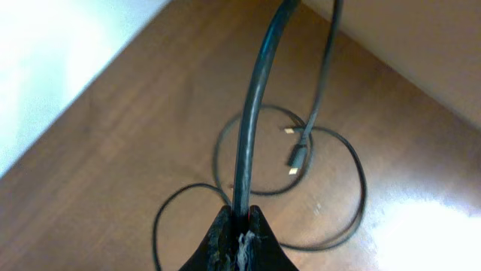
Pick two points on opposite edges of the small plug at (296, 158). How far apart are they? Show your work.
Physical size ≈ 5.4 cm
Endpoints: (291, 174), (302, 145)
Apparent size = √((302 − 291)² + (174 − 145)²) = 31 px
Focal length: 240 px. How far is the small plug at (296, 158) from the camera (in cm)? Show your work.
Depth = focal length × physical size ÷ apparent size = 240 × 5.4 ÷ 31 = 41.8 cm
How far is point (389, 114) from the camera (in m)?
0.42
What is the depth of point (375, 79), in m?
0.43
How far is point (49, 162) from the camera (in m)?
0.48
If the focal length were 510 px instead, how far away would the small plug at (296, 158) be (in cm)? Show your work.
Depth = focal length × physical size ÷ apparent size = 510 × 5.4 ÷ 31 = 88.8 cm
